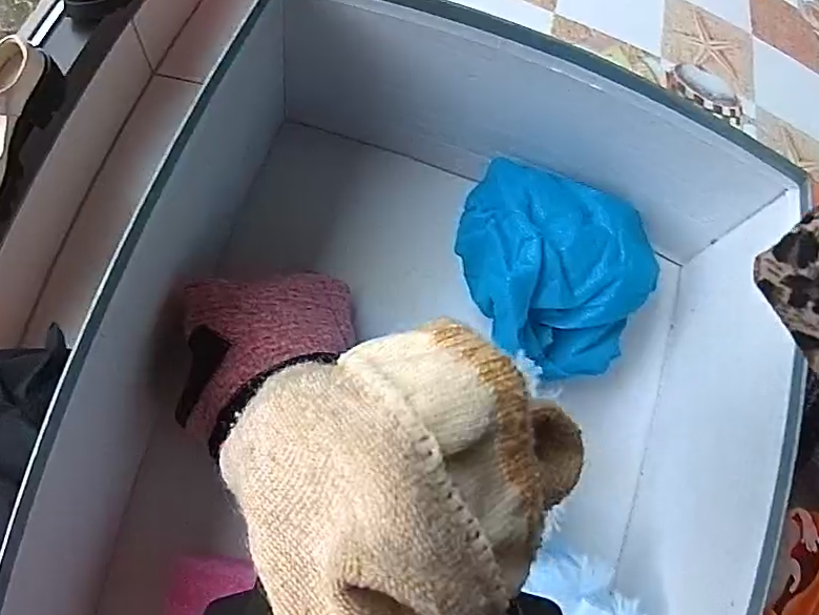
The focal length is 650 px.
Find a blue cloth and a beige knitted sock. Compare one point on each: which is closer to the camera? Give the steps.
Blue cloth: at (557, 261), depth ≈ 21.6 cm
Beige knitted sock: at (394, 479), depth ≈ 7.6 cm
Compare the depths: 7.6 < 21.6
Closer: beige knitted sock
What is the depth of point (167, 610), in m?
0.213
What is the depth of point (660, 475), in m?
0.245
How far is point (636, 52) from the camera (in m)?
0.306
